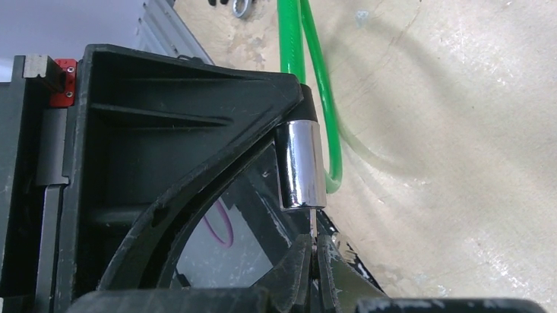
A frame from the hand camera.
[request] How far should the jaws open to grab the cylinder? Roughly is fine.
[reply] That'd be about 19 mm.
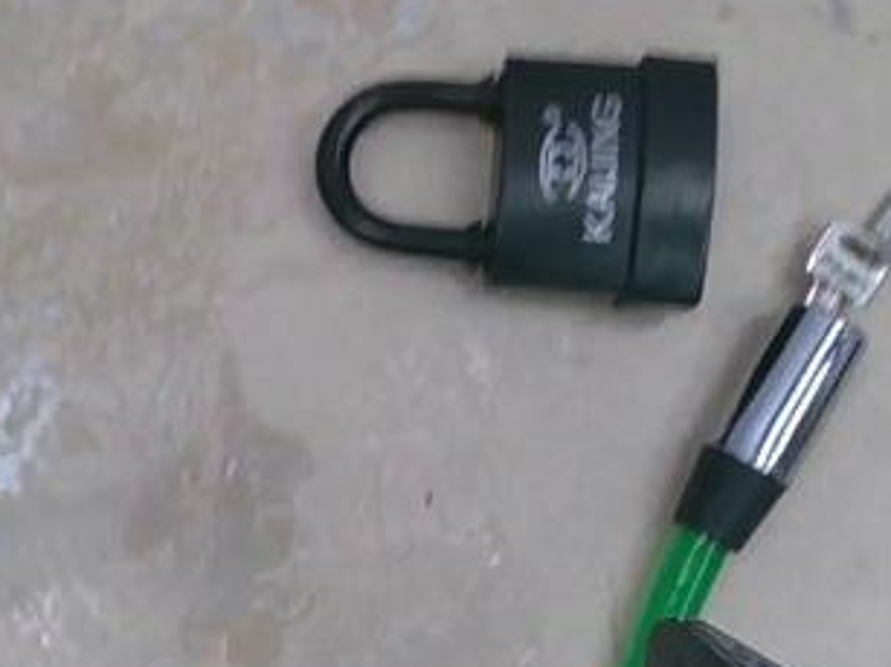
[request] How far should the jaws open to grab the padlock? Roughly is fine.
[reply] That'd be about 50 mm.
